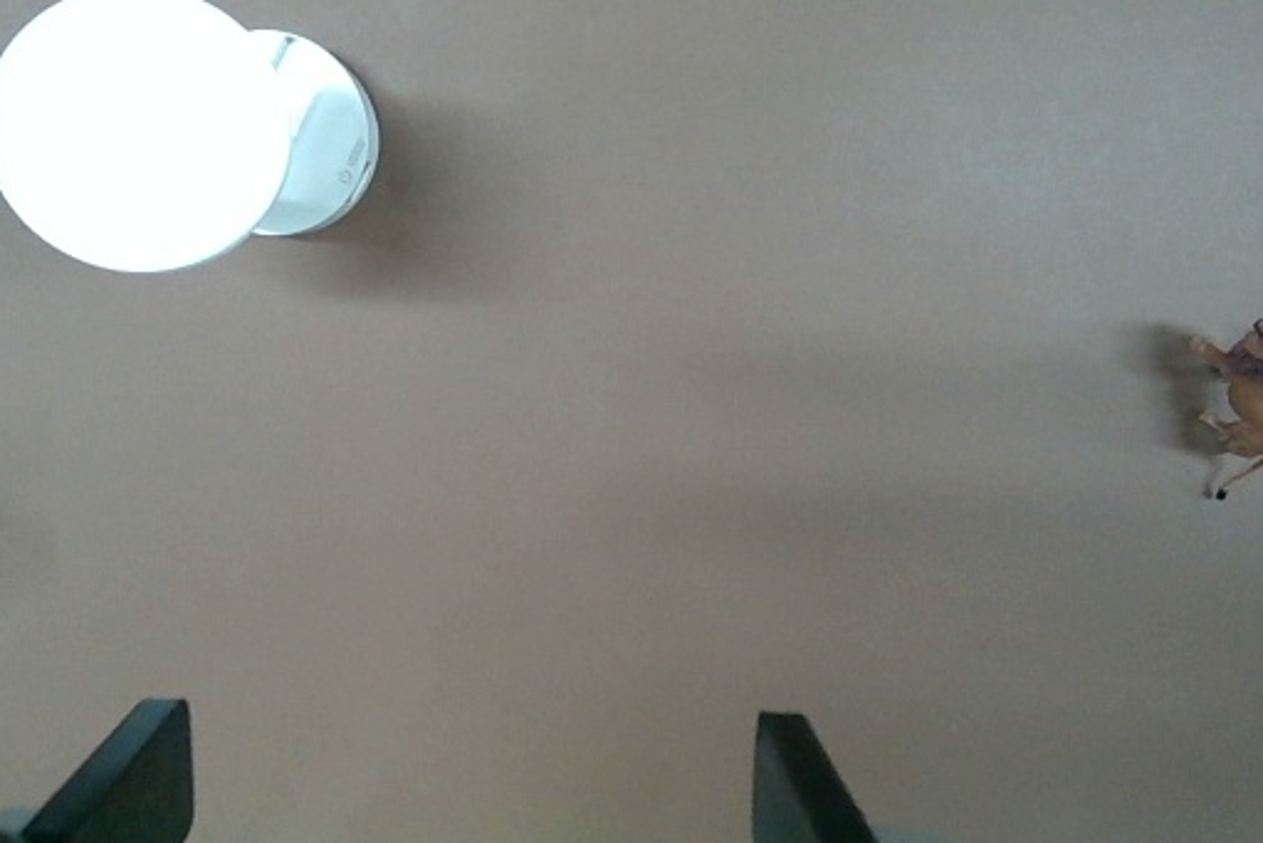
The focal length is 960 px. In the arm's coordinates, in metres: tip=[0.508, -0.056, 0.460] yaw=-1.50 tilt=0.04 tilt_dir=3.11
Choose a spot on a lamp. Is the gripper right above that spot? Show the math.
Lamp: at (156, 132)
Where the gripper would land: (522, 406)
Gap right in the image ≈ -0.137 m
Gap up in the image ≈ 0.144 m
Image right, in the arm's axes = (cos(yaw), sin(yaw)) = (cos(-1.50), sin(-1.50)) = (0.071, -0.997)
Image up, in the arm's axes = (-sin(yaw), cos(yaw)) = (0.997, 0.071)
Move = gap right × image right + gap up × image up = -0.137 × (0.071, -0.997) + 0.144 × (0.997, 0.071) = (0.134, 0.147) m
Goal = tip + move = (0.508, -0.056) + (0.134, 0.147) = (0.642, 0.091) m
Length of the move = √(0.134² + 0.147²) = 0.199 m
Lined up (within 0.02 m)? 0.199 ≥ 0.02, so no
